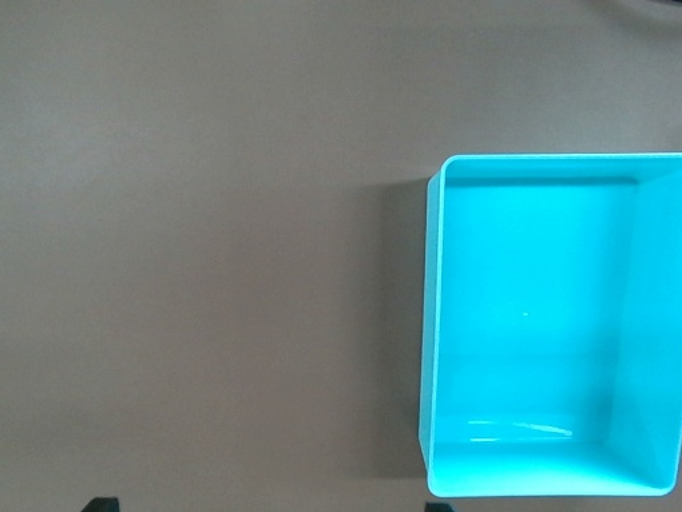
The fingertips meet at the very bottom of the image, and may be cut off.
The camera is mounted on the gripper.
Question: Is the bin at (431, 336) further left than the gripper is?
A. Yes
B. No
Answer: B.

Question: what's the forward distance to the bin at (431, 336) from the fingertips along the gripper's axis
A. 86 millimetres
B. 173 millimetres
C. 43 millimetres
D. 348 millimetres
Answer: D.

